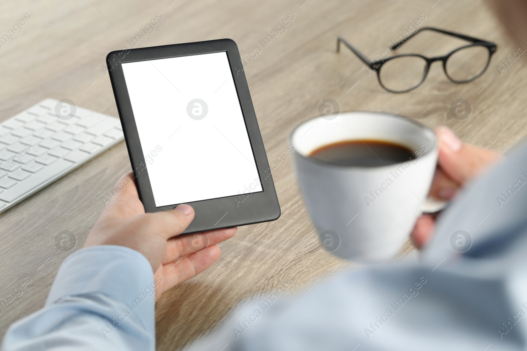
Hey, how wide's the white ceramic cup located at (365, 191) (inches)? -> 3.7
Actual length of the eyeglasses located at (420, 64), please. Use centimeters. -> 18.1
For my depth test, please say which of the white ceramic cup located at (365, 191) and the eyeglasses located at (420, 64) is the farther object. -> eyeglasses
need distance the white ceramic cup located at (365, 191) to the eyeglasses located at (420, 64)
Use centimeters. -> 46.7
